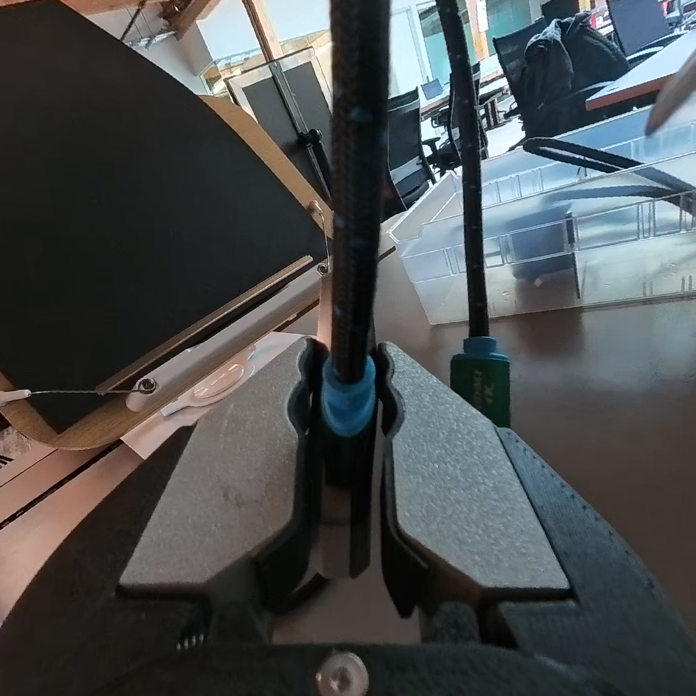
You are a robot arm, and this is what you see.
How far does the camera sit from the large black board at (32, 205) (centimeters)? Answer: 34.2 cm
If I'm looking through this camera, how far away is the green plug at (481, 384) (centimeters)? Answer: 14.5 cm
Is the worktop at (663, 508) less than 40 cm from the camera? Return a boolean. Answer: true
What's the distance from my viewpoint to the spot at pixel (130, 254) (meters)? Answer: 0.350 m
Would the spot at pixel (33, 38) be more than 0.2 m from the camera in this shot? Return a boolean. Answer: true
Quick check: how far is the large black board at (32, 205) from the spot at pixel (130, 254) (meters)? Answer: 0.079 m
